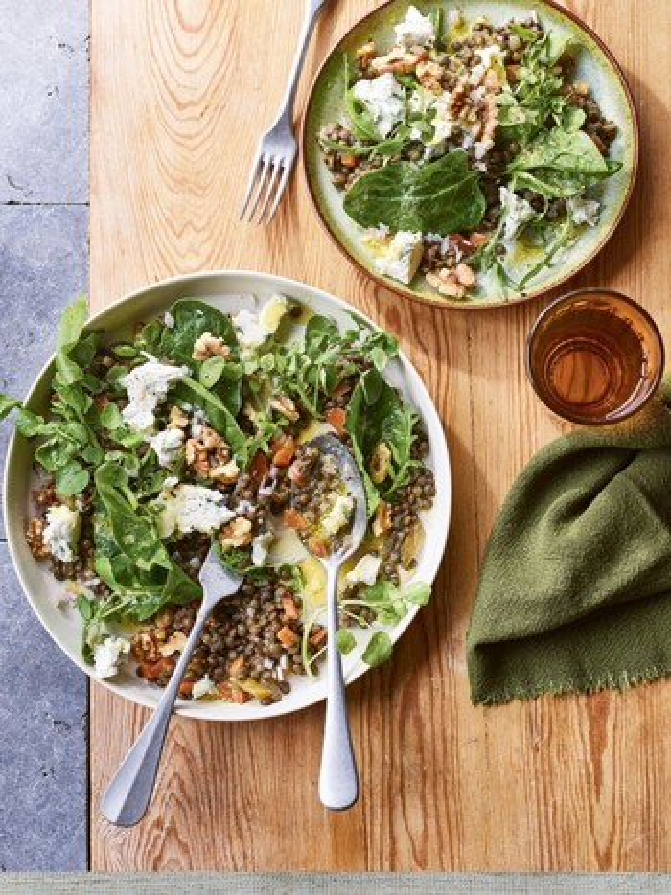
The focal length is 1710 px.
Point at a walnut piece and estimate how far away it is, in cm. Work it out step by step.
Position in the image: (399, 60)
Opposite edges: (370, 68), (428, 52)
Size in the image = sqrt((428 - 370)^2 + (68 - 52)^2) = 60 px
Real size ≈ 3.4 cm
Distance = focal length * real size / size in the image = 1710 * 3.4 / 60 = 96.9 cm
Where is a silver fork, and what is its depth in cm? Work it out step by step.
Position in the image: (154, 733)
Opposite edges: (117, 825), (223, 566)
Size in the image = sqrt((223 - 117)^2 + (825 - 566)^2) = 280 px
Real size ≈ 15.3 cm
Distance = focal length * real size / size in the image = 1710 * 15.3 / 280 = 93.4 cm
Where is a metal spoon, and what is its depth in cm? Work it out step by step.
Position in the image: (338, 723)
Opposite edges: (334, 807), (342, 443)
Size in the image = sqrt((342 - 334)^2 + (807 - 443)^2) = 364 px
Real size ≈ 19.7 cm
Distance = focal length * real size / size in the image = 1710 * 19.7 / 364 = 92.5 cm
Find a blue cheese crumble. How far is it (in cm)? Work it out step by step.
Position in the image: (148, 391)
Opposite edges: (129, 424), (165, 365)
Size in the image = sqrt((165 - 129)^2 + (424 - 365)^2) = 69 px
Real size ≈ 4.0 cm
Distance = focal length * real size / size in the image = 1710 * 4.0 / 69 = 99.1 cm
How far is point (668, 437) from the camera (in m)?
0.987
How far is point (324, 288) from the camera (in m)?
1.002
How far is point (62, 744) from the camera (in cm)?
118.2
